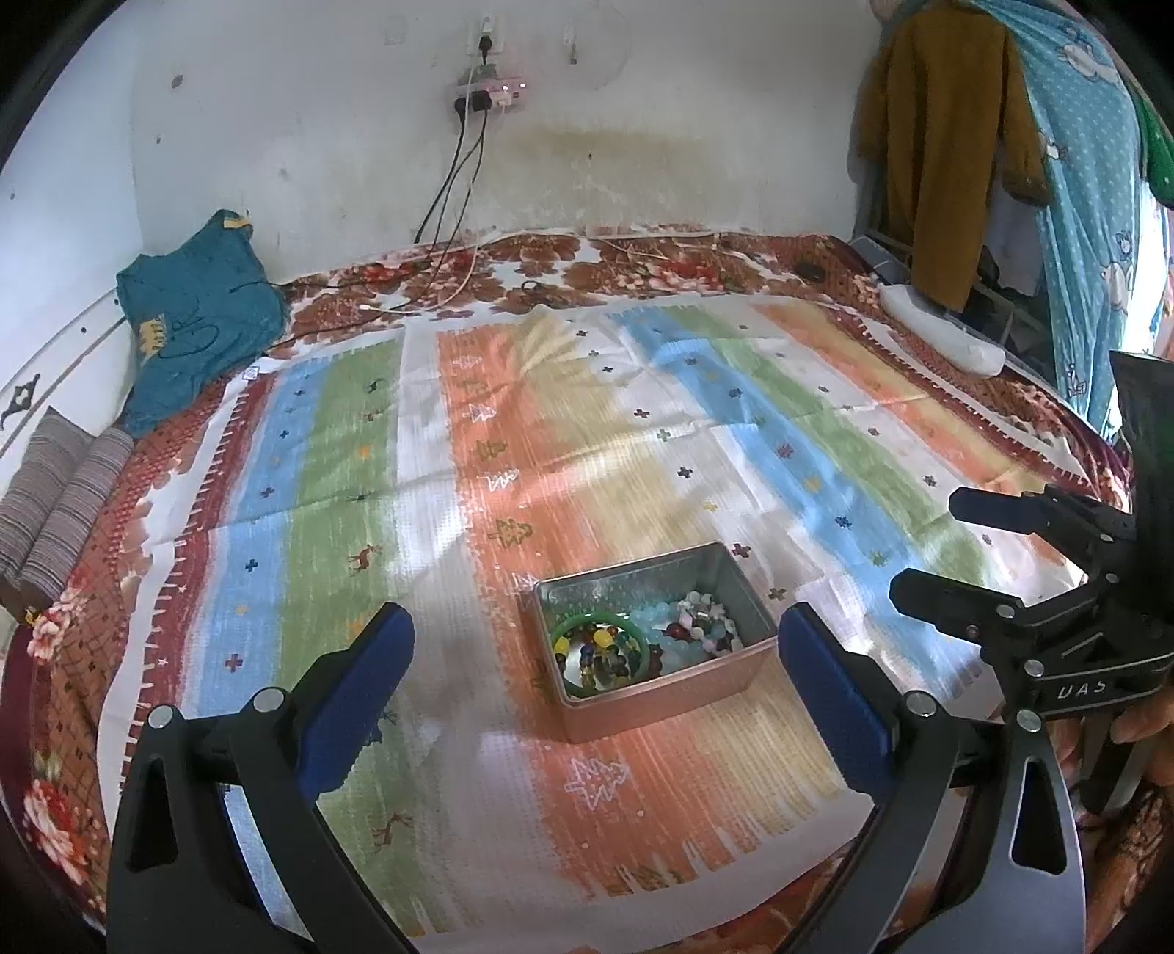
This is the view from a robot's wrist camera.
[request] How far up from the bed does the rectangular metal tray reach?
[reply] ~2.3 inches
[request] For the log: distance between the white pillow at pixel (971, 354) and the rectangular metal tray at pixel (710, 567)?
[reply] ~38.0 inches
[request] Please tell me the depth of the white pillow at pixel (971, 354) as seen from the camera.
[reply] ~29.4 inches
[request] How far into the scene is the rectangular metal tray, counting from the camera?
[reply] ~13.0 inches
